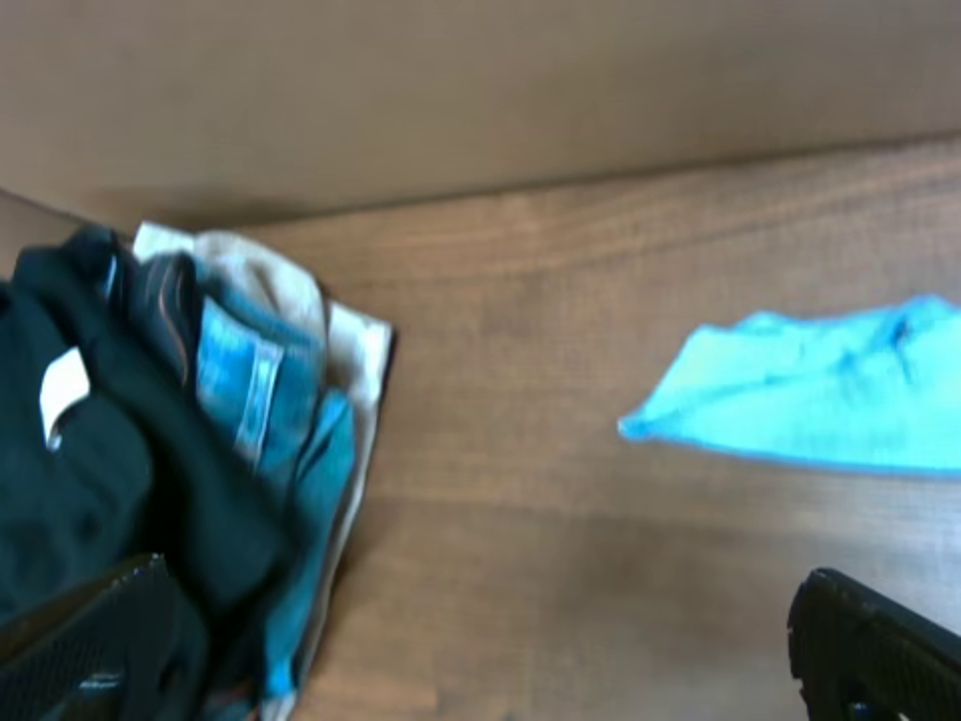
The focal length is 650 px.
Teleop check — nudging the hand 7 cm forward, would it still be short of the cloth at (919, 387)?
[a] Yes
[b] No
a
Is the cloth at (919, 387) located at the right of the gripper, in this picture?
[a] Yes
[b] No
a
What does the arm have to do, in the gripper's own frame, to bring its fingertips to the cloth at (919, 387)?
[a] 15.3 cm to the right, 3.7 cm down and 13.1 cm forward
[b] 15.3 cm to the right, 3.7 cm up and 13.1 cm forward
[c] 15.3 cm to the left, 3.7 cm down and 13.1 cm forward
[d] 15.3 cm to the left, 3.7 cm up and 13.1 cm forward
a
